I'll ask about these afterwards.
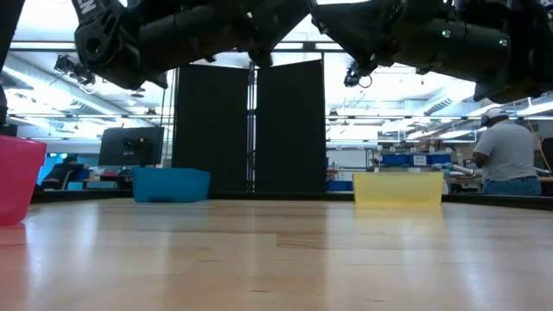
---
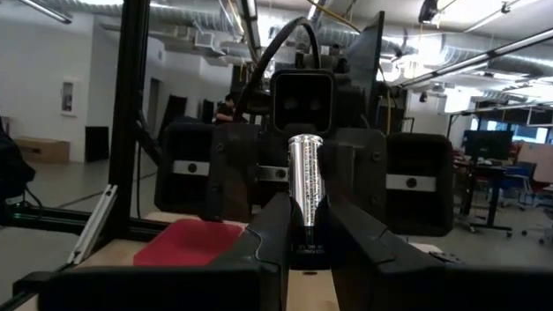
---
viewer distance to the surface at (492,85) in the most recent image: 16 feet
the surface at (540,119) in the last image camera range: 16 feet
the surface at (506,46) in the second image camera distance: 13 feet
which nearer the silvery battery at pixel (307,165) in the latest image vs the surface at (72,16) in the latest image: the silvery battery at pixel (307,165) in the latest image
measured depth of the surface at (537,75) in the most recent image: 15 feet
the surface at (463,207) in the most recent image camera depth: 14 feet
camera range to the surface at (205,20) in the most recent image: 15 feet
